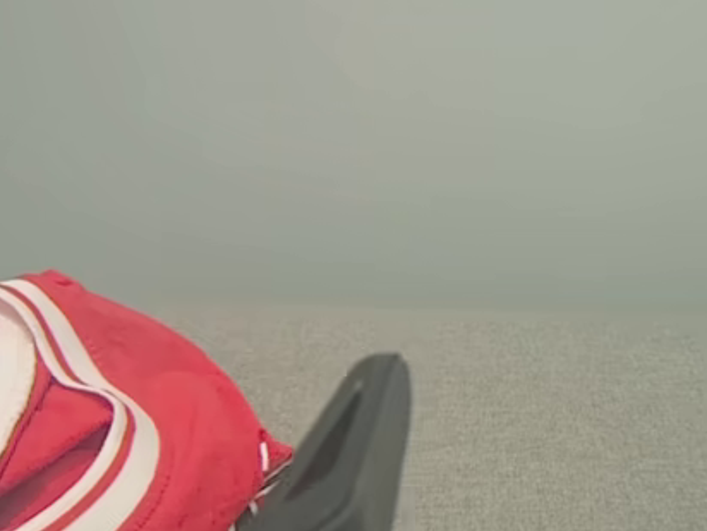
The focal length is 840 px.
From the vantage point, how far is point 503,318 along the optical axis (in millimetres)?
484

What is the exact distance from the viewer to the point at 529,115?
28.56 inches

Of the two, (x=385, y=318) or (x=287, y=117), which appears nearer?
(x=385, y=318)

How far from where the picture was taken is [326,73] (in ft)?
2.423

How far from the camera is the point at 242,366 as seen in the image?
1.459 feet

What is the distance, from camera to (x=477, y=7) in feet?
2.282

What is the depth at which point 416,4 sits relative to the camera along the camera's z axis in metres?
0.703

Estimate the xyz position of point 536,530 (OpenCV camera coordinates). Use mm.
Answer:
(65, 97, 304)

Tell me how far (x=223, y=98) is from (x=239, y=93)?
0.014 metres

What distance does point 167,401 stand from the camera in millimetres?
342

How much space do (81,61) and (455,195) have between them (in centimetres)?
31.9

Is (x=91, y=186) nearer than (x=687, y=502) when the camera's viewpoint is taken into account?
No

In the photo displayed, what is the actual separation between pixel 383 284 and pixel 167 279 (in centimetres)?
19.1

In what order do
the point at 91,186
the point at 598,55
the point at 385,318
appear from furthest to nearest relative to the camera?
1. the point at 91,186
2. the point at 598,55
3. the point at 385,318

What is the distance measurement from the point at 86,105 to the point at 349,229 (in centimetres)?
23.3

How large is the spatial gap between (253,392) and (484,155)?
395mm

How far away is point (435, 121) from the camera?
741 millimetres

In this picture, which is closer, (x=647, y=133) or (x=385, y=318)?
(x=385, y=318)

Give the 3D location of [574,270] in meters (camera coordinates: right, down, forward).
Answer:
(0.202, 0.006, 0.778)

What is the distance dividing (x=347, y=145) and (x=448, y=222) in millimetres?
111

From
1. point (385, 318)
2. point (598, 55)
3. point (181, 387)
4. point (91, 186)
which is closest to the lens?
point (181, 387)

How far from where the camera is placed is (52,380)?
332 mm

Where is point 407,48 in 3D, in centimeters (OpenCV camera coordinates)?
(4.4, -17.8, 71.9)
